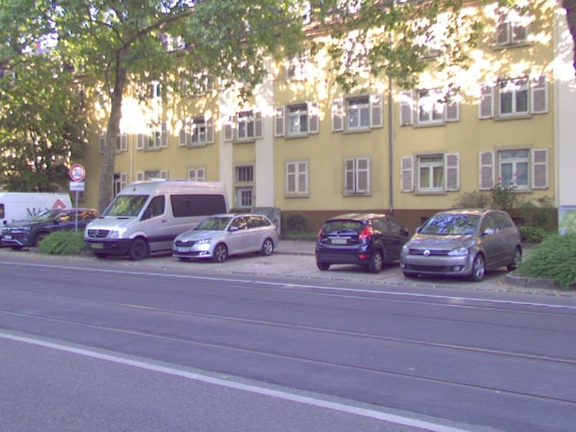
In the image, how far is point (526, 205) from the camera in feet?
80.4

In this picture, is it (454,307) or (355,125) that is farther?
(355,125)

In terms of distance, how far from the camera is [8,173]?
123 ft

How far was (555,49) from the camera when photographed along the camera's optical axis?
84.9ft

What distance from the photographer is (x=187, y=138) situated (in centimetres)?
3622

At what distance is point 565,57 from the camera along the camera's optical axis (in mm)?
25604

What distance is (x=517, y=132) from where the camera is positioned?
26742mm

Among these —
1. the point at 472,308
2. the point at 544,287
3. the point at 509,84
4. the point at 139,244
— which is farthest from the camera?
the point at 509,84

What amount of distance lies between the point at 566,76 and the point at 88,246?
752 inches

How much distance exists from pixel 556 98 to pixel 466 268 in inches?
578

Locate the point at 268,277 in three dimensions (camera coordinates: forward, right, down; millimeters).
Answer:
(15572, -495, 1470)

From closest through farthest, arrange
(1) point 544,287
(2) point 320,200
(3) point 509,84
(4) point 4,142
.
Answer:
(1) point 544,287 → (3) point 509,84 → (2) point 320,200 → (4) point 4,142

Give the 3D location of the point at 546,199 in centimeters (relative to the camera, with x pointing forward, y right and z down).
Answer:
(2514, 971, -65)

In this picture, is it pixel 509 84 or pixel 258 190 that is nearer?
pixel 509 84

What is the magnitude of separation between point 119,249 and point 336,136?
48.3 feet

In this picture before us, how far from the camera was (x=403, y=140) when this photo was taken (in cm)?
2924

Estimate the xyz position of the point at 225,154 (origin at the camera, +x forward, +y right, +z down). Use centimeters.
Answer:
(3449, -350, -332)

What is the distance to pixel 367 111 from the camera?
30.5 metres

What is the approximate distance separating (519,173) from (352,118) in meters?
8.04

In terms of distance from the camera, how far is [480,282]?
14.4 meters

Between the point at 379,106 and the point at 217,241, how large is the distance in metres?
13.6

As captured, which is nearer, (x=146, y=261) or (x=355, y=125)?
(x=146, y=261)

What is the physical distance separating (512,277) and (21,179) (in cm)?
3244
